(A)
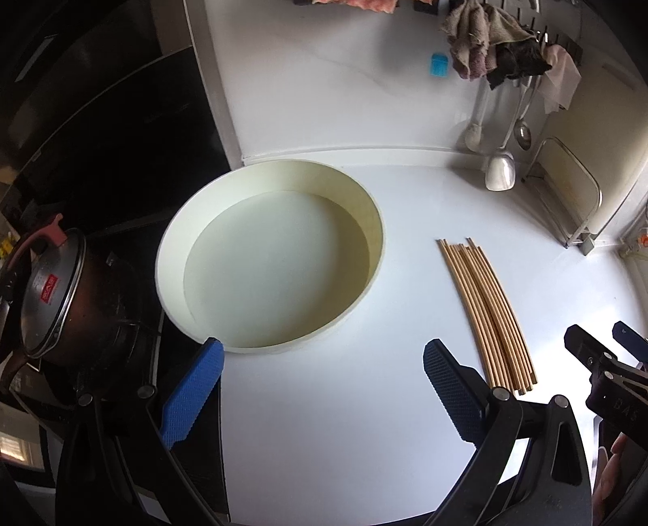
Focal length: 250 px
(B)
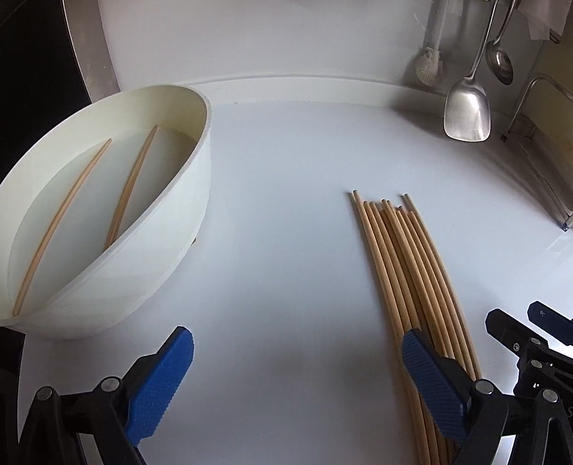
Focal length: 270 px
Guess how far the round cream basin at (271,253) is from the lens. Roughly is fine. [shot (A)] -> Somewhere near 0.32 m.
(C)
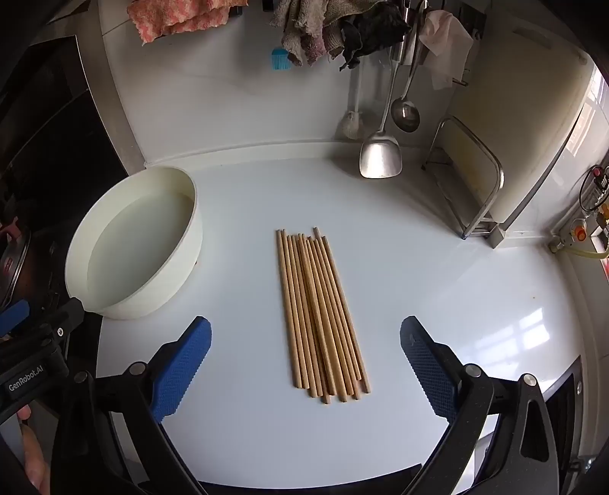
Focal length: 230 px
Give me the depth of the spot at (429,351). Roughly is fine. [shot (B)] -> It's about 0.08 m away.
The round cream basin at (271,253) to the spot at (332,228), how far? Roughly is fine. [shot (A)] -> ~0.09 m
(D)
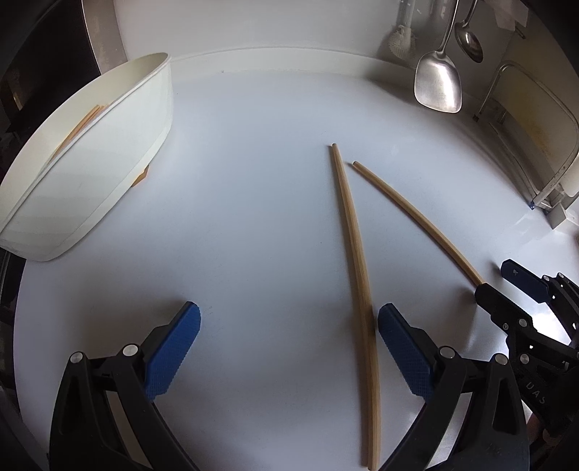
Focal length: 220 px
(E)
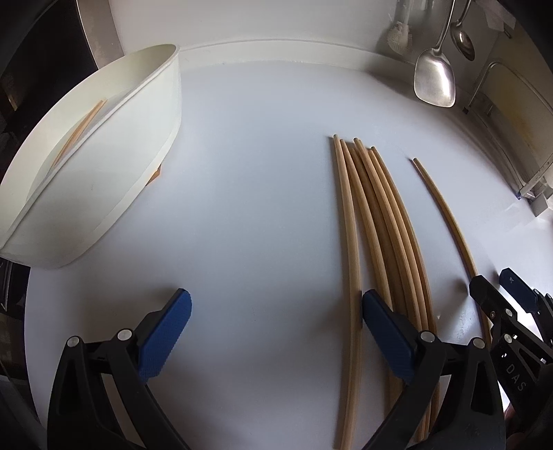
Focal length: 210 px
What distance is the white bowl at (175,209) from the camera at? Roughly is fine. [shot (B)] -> 0.15 m or so.
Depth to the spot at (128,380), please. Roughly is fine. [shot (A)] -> Around 0.25 m.
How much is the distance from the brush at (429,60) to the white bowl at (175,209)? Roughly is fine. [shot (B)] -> I'd say 0.39 m.
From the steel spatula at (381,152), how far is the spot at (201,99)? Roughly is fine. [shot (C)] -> I'd say 0.36 m.
